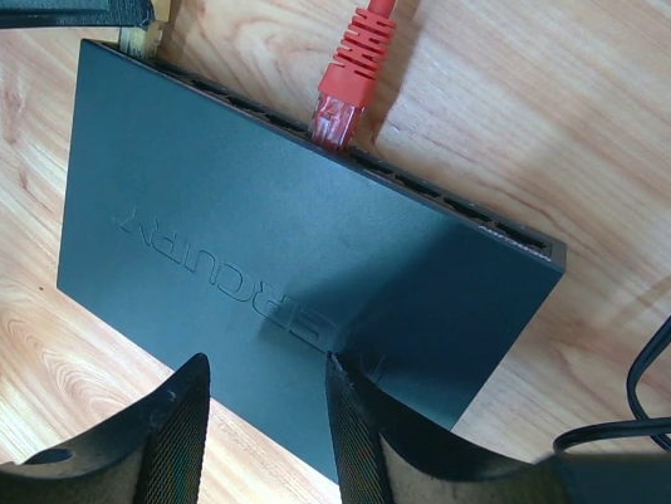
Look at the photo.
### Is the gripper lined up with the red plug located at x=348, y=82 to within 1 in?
nope

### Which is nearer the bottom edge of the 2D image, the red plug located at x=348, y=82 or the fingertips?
the fingertips

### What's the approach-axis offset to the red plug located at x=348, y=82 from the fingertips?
0.044 m

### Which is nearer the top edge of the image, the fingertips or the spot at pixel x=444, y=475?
the fingertips

